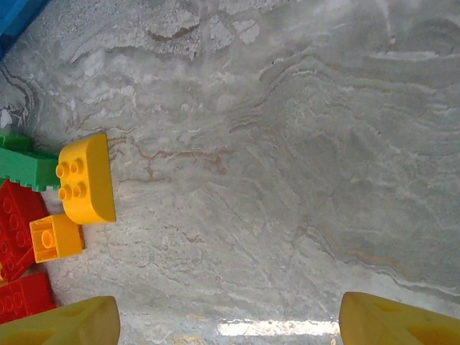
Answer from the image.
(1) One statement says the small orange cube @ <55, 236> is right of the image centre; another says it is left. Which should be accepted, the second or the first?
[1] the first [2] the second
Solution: 2
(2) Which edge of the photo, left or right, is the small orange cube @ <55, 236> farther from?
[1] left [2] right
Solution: 2
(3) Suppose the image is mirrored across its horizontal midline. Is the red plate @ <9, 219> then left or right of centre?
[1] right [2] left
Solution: 2
